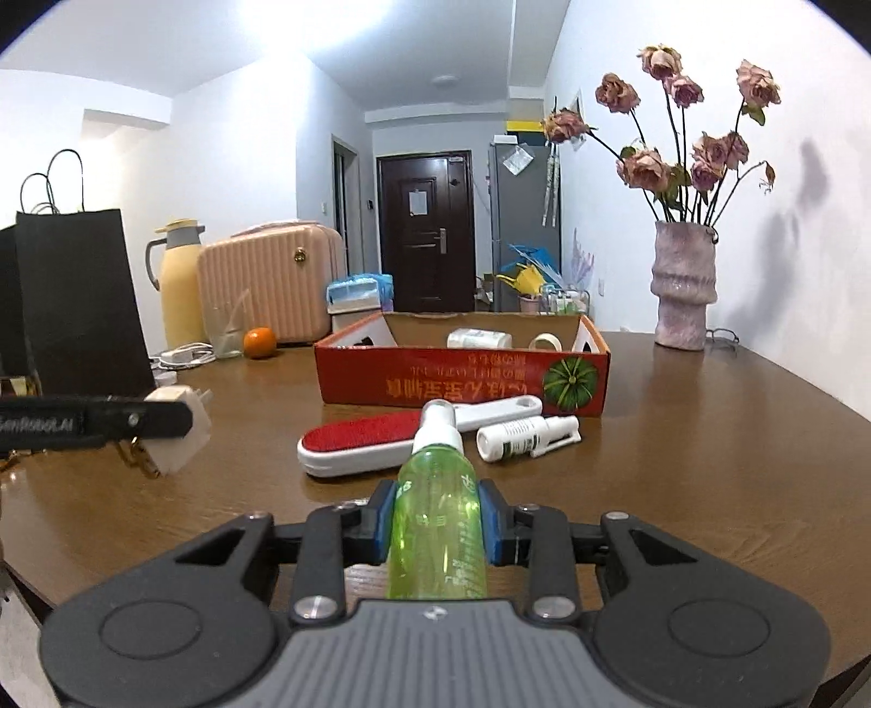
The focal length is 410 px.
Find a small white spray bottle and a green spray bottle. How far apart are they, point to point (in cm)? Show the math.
Small white spray bottle: at (526, 433), depth ≈ 33.2 cm
Green spray bottle: at (439, 512), depth ≈ 11.6 cm
Offset across the image ≈ 7.4 cm
Depth offset = 33.2 − 11.6 = 21.6 cm
Straight-line distance = √(offset across the image² + depth offset²) = √(7.4² + 21.6²) = 22.8 cm
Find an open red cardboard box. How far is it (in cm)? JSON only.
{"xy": [463, 382], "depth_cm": 42.4}
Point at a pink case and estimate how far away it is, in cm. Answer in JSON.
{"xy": [273, 284], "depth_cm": 71.9}
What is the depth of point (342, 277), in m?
0.807
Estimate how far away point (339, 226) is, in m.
3.689
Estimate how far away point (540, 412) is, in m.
0.396
